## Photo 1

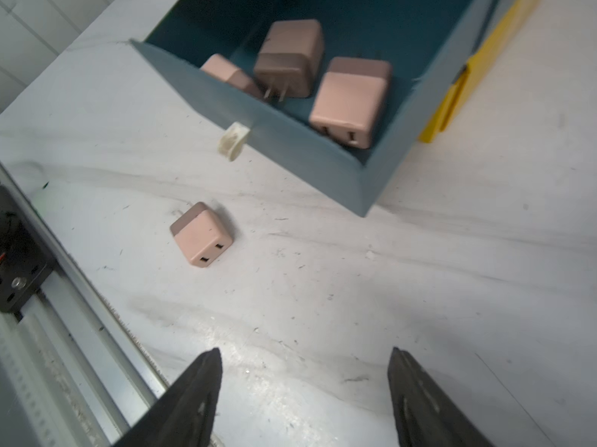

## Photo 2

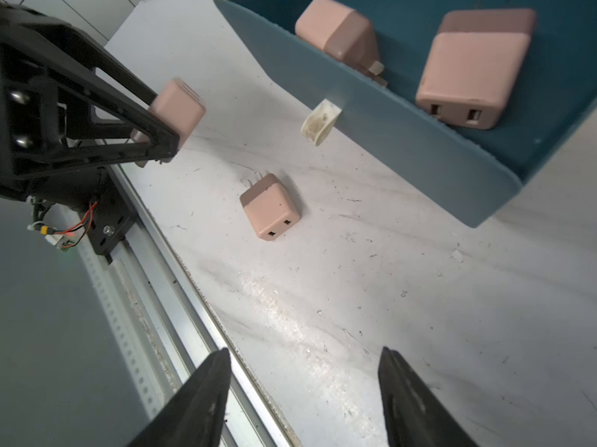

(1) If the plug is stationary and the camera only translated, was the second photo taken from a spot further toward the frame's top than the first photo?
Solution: yes
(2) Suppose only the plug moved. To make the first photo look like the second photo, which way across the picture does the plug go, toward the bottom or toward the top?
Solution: toward the bottom
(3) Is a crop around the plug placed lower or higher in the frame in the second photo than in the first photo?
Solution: lower
